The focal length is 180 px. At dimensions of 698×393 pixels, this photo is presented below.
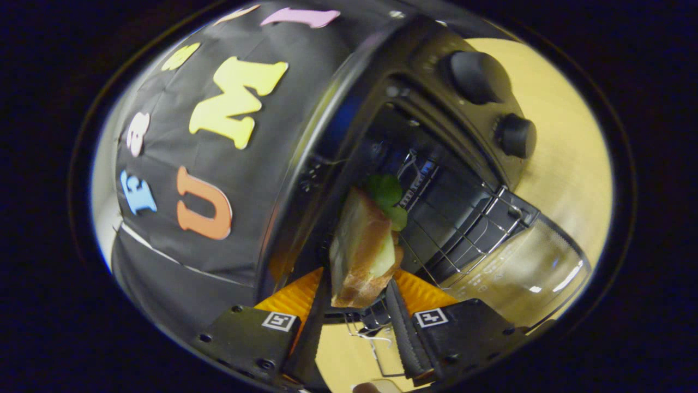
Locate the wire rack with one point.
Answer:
(463, 229)

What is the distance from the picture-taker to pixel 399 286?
0.099 m

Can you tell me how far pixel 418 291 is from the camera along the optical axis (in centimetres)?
9.1

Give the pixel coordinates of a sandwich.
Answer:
(362, 248)

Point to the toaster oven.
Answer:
[436, 180]

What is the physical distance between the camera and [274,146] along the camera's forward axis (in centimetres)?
18.7
